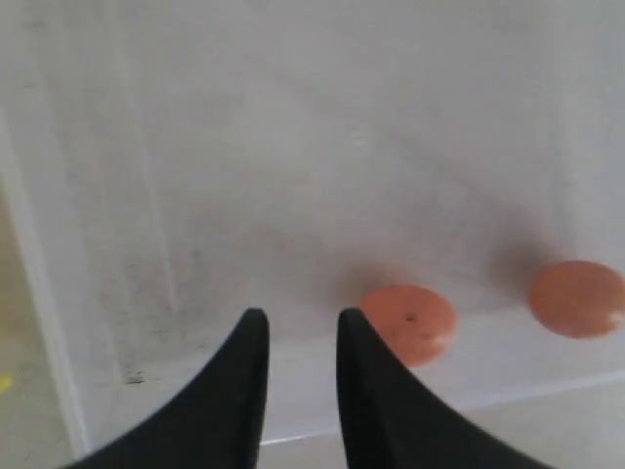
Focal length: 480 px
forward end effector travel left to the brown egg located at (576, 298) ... 12.8 cm
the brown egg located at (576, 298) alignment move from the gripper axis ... 14.6 cm right, 6.3 cm down
